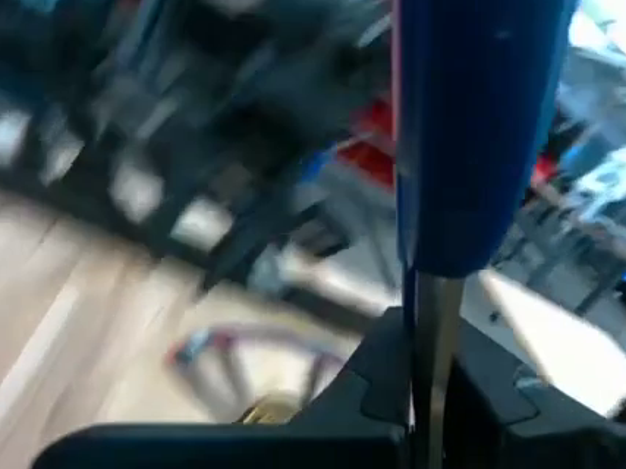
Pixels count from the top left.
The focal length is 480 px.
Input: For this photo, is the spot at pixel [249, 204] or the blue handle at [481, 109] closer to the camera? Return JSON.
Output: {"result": "blue handle at [481, 109]"}
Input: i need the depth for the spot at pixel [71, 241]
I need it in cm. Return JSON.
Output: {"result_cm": 63.3}
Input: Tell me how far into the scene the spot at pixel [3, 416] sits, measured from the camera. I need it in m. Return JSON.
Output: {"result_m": 0.415}
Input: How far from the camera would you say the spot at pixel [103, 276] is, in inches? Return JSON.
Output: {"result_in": 24.0}
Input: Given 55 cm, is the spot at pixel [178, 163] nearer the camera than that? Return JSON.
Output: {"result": true}
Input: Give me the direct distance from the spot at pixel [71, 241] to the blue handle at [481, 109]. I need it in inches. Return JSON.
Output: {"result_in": 26.2}
